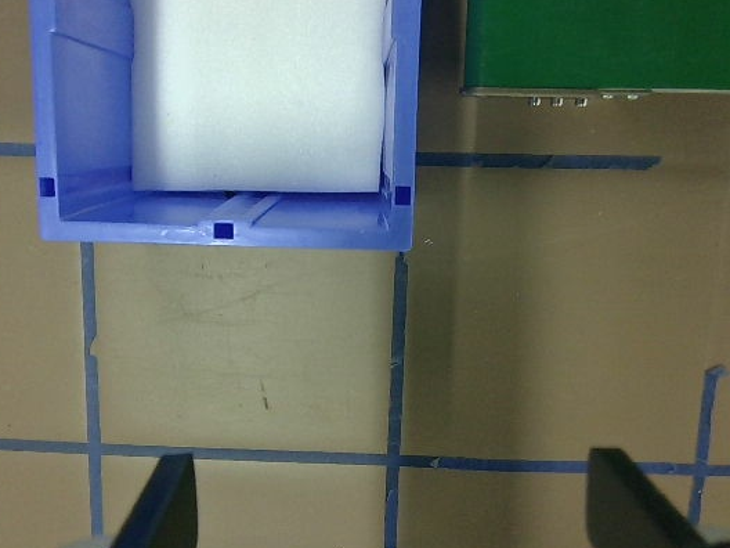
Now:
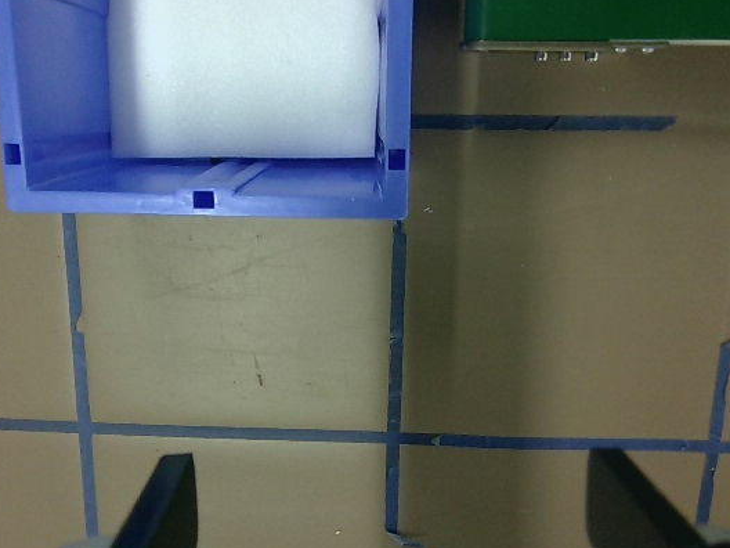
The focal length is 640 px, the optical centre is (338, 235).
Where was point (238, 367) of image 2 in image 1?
[245, 390]
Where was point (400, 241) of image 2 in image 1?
[401, 271]
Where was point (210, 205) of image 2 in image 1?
[230, 236]
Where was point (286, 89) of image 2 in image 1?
[298, 128]
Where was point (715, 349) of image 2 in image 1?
[700, 376]
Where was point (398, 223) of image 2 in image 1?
[401, 254]
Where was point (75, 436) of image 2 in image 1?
[85, 457]
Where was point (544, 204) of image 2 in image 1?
[537, 237]
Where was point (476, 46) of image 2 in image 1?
[475, 92]
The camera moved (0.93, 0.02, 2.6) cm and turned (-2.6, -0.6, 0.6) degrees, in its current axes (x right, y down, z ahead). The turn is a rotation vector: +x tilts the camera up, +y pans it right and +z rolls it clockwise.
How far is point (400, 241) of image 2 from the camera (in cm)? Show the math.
Match in image 1: (401, 271)
Lens distortion: small
With the camera's turn undone = (401, 271) rotated by (2.6, 0.6, -0.6) degrees = (408, 241)
Shift in x = 408 − 400 = 8 px, too small to triangulate
Depth by eye ≈ 45.3 cm
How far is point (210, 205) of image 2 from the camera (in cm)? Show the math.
Match in image 1: (230, 236)
Lens distortion: small
With the camera's turn undone = (230, 236) rotated by (2.6, 0.6, -0.6) degrees = (237, 208)
Shift in x = 237 − 210 = 27 px
Pixels from centre = 237 − 338 = -101 px
Depth = (focal length × move right − pixels from centre × move ahead) / shift = (640 × 0.93 − (-101) × 2.6) / 27 = (595.2 − (-262.6)) / 27 = 857.8 / 27 = 31.8 cm
